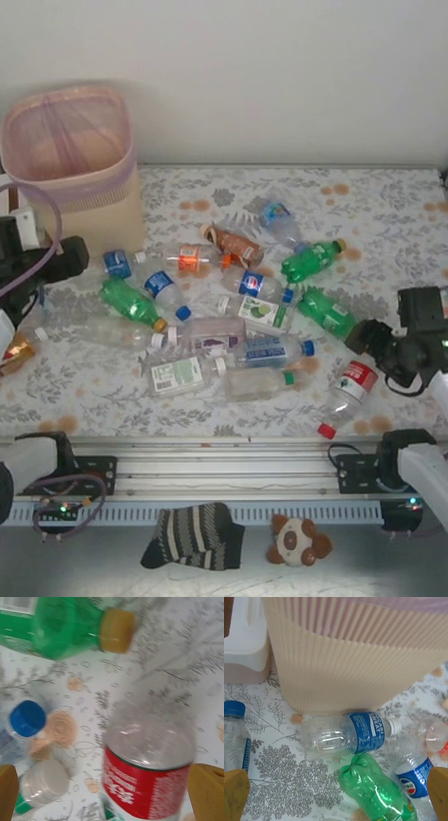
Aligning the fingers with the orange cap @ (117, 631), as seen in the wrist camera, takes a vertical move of 4.8 cm up.
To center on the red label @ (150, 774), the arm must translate right.
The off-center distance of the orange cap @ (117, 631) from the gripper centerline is 1.0 cm right.
